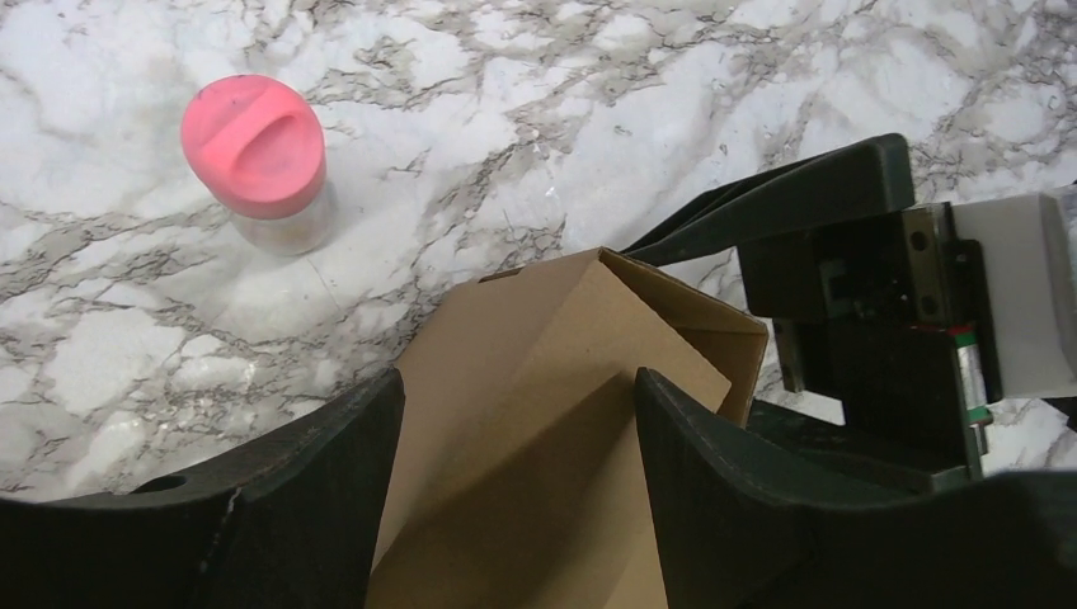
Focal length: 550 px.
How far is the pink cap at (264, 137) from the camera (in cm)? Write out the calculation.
Physical size: about 4.0 cm
Edge pixels: (208, 187), (305, 103)
Apparent size = sqrt((305 - 208)^2 + (187 - 103)^2) = 128 px
Depth = focal length * physical size / apparent size = 550 * 4.0 / 128 = 17.2 cm
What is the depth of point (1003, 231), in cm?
15.2
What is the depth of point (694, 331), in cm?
19.4
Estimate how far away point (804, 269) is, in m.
0.210
